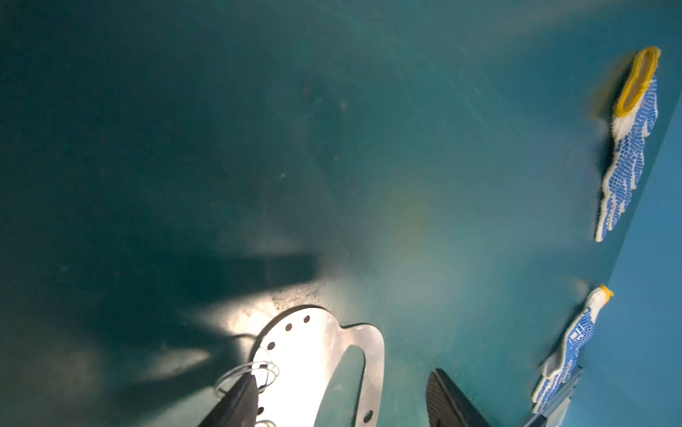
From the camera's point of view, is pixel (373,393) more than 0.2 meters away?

No

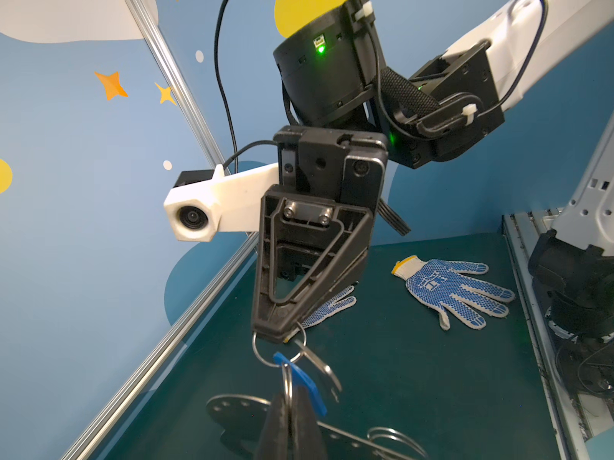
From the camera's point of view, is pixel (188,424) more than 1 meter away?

No

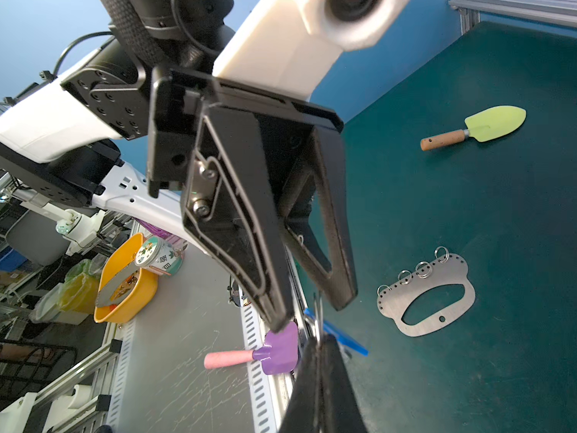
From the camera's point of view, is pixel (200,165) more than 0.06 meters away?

Yes

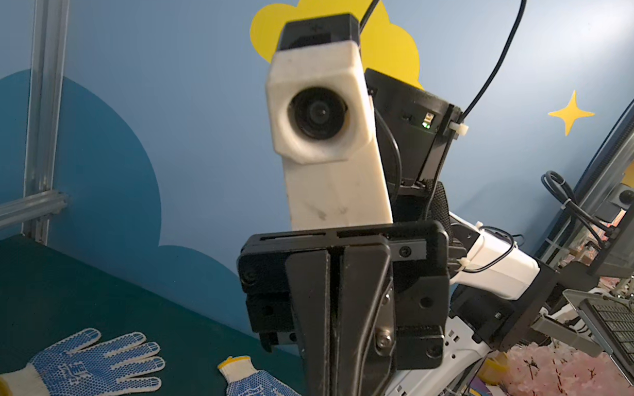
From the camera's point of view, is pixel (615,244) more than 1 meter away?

No

